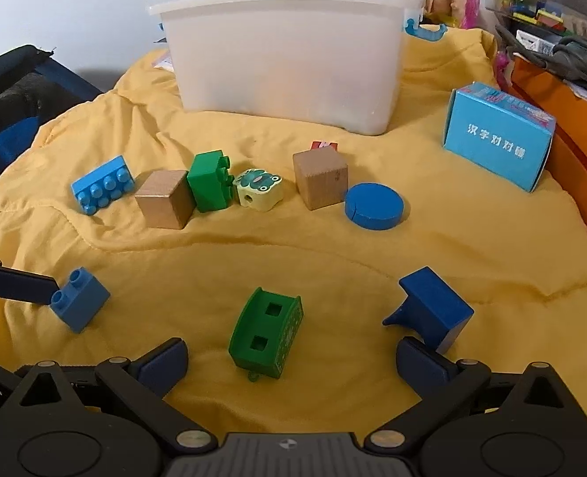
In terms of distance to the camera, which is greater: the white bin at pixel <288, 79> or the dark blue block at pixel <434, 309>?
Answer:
the white bin
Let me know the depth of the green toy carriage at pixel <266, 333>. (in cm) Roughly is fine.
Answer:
14 cm
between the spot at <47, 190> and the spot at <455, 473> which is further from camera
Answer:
the spot at <47, 190>
